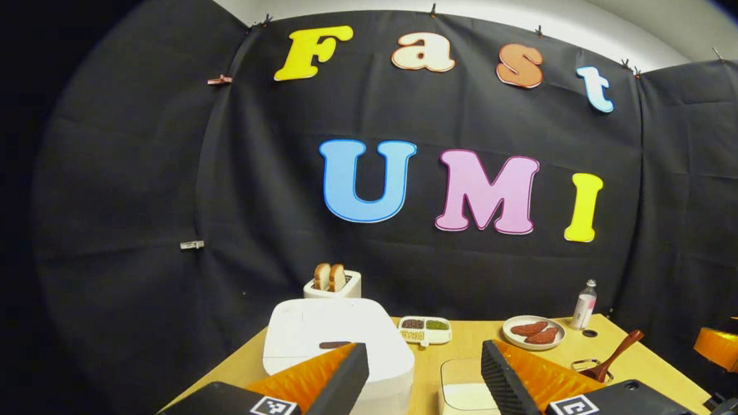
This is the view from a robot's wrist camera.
1. Does the spot at column 250, row 321 fall at a range of less than 140 centimetres from the camera?
A. No
B. Yes
B. Yes
2. Does the spot at column 483, row 407 fall at a range of less than 20 centimetres from the camera?
A. No
B. Yes
A. No
3. Does the spot at column 429, row 214 fall at a range of less than 210 centimetres from the camera?
A. No
B. Yes
B. Yes
4. Does the spot at column 214, row 279 fall at a range of less than 70 centimetres from the camera?
A. No
B. Yes
A. No
5. Does the spot at column 419, row 207 fall at a range of less than 50 centimetres from the camera?
A. No
B. Yes
A. No
6. Does the spot at column 448, row 97 fall at a range of less than 65 centimetres from the camera?
A. Yes
B. No
B. No
